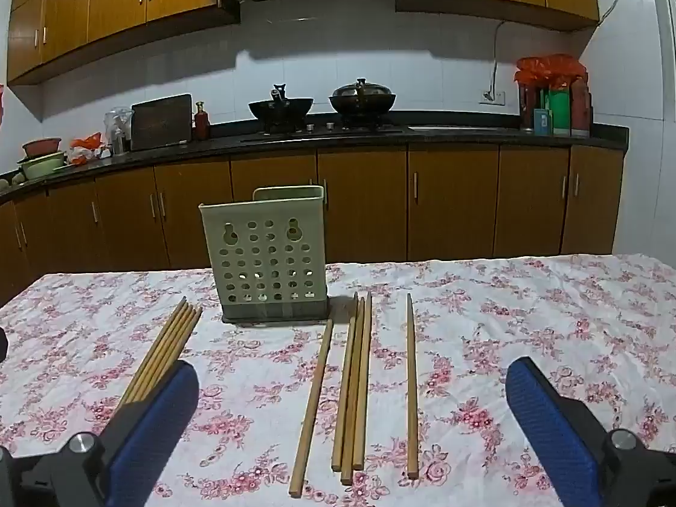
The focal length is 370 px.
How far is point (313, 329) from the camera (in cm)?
40.8
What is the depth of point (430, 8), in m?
1.667
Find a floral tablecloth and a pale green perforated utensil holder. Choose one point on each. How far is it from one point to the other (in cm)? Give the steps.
Floral tablecloth: pixel (568, 350), depth: about 33.6 cm
Pale green perforated utensil holder: pixel (269, 253), depth: about 39.3 cm
Gap in the image plane: about 33.2 cm
Depth gap = 39.3 - 33.6 = 5.7 cm
Distance = sqrt(gap in the image plane^2 + depth gap^2) = sqrt(33.2^2 + 5.7^2) = 33.7 cm
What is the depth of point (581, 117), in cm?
170.6
